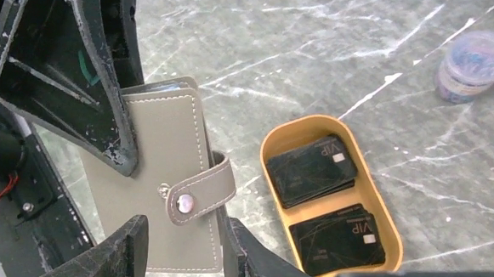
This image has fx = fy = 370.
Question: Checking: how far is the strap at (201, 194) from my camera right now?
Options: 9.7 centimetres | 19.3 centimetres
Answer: 19.3 centimetres

